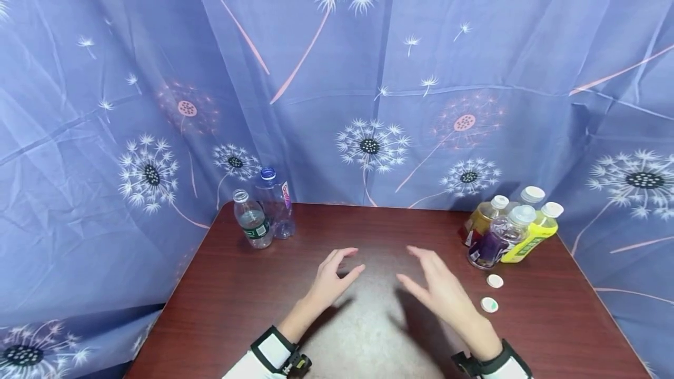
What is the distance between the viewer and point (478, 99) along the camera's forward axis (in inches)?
19.10

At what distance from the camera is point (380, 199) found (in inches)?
29.43

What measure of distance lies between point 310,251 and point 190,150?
419mm

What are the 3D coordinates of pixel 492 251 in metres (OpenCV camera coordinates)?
(0.358, 0.157, 0.567)

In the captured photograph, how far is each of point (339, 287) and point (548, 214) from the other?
452 mm

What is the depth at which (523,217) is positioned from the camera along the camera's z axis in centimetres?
47.9

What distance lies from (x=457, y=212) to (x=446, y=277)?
422 millimetres

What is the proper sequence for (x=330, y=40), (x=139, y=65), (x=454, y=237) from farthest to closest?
(x=454, y=237), (x=139, y=65), (x=330, y=40)

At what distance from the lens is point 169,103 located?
1.791 ft

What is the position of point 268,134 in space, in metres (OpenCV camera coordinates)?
(-0.151, -0.141, 0.582)

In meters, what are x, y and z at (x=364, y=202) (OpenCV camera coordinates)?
(0.092, 0.045, 0.767)

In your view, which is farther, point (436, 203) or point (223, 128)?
point (436, 203)

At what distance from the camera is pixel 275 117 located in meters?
0.541

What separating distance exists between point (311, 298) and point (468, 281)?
384 millimetres

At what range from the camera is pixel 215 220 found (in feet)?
2.489

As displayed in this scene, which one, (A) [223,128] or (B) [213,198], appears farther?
(B) [213,198]

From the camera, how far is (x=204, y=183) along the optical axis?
27.36 inches

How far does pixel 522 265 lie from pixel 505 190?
214 mm

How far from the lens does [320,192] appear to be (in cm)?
74.6

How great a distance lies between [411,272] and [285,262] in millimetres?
324

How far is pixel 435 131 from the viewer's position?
0.539m

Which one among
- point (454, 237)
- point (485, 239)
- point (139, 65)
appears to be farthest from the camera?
point (454, 237)

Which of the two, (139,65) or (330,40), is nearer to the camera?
(330,40)
